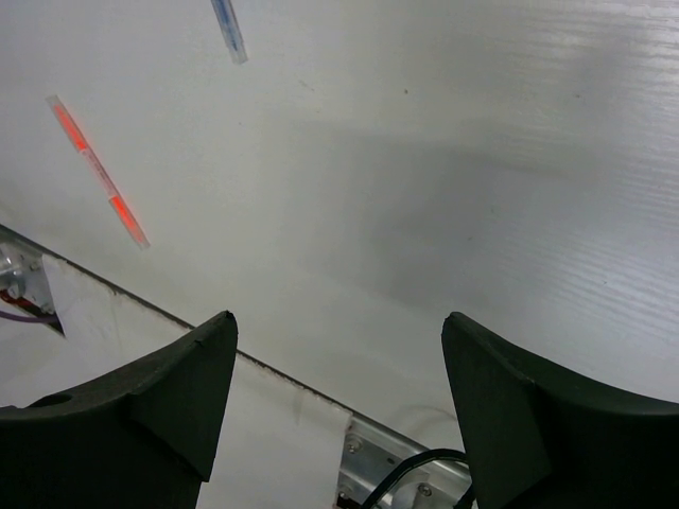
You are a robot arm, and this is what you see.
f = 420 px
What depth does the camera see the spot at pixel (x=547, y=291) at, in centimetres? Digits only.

22.0

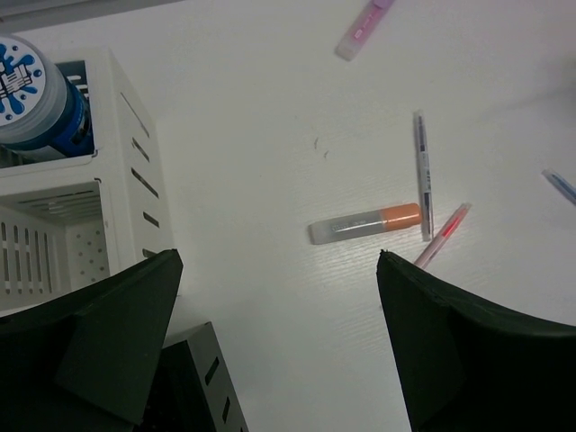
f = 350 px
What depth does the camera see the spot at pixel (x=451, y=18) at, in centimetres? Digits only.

44.5

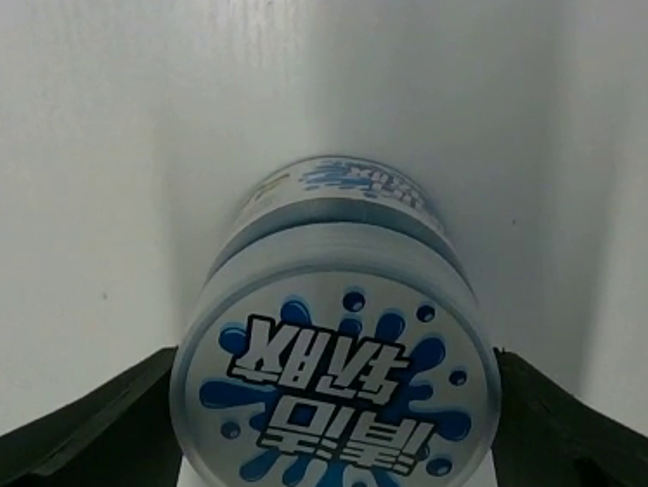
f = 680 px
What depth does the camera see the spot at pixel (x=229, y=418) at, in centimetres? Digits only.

12.8

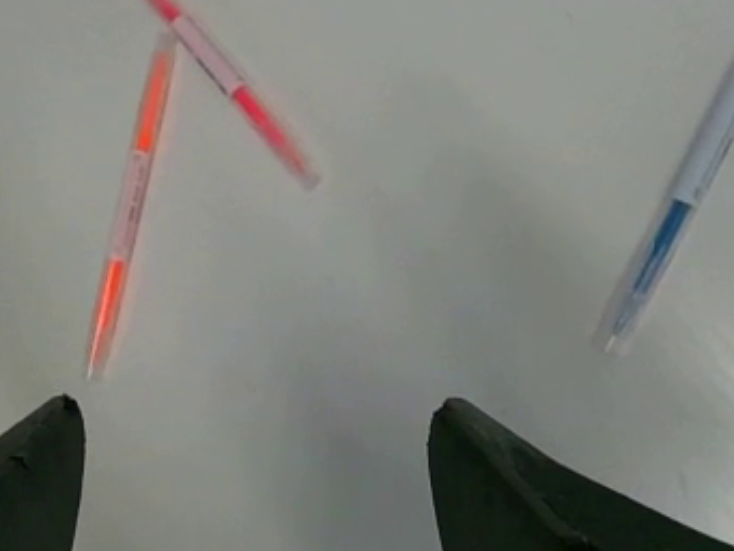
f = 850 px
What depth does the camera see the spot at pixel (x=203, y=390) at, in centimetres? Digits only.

33.1

